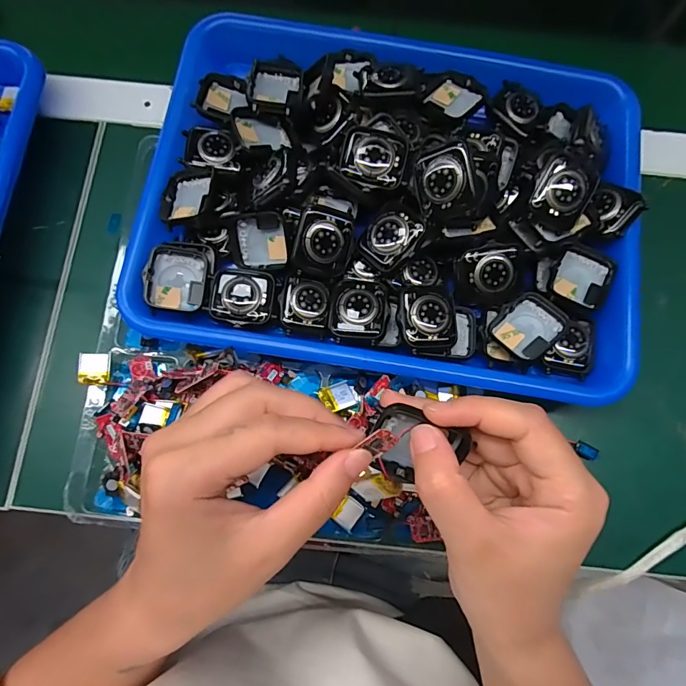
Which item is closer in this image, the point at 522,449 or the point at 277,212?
the point at 522,449

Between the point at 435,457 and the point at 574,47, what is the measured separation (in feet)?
6.26

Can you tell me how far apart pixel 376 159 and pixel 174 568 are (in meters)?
0.24

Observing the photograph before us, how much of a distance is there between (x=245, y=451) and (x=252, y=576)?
51 mm

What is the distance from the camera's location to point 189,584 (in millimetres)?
160

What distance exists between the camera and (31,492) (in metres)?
0.28

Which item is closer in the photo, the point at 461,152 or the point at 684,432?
the point at 461,152

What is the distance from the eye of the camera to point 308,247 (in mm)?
268

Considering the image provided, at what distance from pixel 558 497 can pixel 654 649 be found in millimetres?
522

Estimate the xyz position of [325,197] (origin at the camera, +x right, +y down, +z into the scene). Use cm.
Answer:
(-1.2, -9.7, 29.0)

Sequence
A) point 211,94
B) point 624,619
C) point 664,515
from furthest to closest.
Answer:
point 624,619 → point 211,94 → point 664,515

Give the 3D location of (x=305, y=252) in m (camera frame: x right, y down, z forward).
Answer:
(-0.024, -0.056, 0.270)

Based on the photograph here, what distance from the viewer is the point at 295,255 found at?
27.2cm

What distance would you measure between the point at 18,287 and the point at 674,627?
81.0cm

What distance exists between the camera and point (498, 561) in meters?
0.17

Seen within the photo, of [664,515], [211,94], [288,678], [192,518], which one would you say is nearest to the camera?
[192,518]

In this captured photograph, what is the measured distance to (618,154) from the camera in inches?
12.22

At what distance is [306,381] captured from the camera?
11.26 inches

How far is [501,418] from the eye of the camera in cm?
16.7

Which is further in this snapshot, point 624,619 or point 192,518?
point 624,619

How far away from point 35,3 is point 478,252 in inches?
61.10

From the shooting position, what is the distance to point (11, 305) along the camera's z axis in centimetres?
31.4

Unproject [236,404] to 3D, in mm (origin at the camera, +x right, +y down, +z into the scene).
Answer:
(-45, 27, 179)
